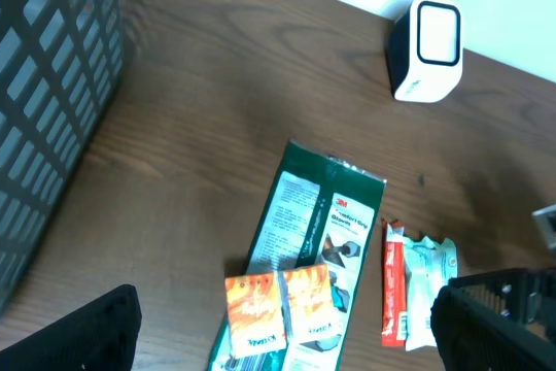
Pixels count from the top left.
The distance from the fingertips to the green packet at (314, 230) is 0.310 meters.
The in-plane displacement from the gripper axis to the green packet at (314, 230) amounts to 0.036 meters to the right and 0.152 meters down.
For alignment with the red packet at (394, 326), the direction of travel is right.
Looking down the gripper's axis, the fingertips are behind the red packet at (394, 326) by 0.211 meters.
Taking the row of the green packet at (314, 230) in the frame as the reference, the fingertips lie below it.
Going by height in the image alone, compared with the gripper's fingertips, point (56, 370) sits lower.
